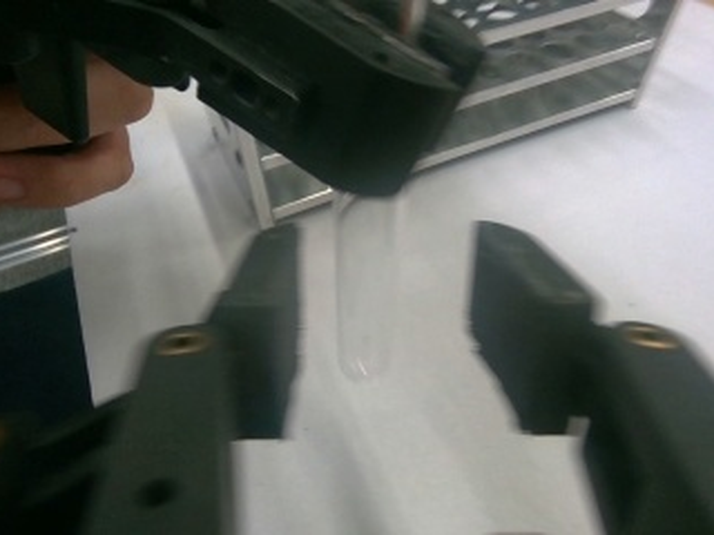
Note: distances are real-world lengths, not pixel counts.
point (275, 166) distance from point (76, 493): 170mm
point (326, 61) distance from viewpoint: 72mm
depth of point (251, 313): 77mm
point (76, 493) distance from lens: 60mm
